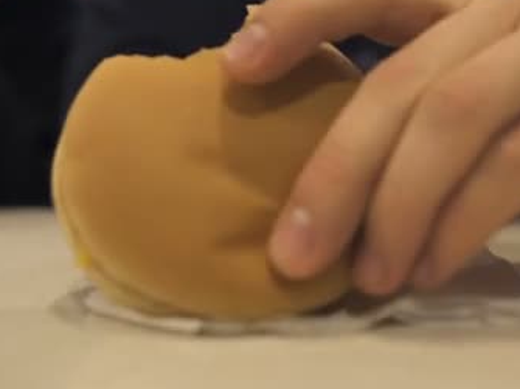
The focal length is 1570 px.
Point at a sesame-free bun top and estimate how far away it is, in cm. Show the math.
Location: (193, 183)
Endpoints: (84, 267), (348, 62)
Span in the image = √((348 − 84)² + (267 − 62)²) = 334 px
Actual span ≈ 10.2 cm
Distance = focal length × actual span / span in the image = 1570 × 10.2 / 334 = 47.9 cm
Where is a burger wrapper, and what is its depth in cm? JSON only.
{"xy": [362, 315], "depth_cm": 48.3}
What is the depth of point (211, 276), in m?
0.473
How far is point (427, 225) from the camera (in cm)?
46.6
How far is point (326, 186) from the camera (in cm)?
46.0
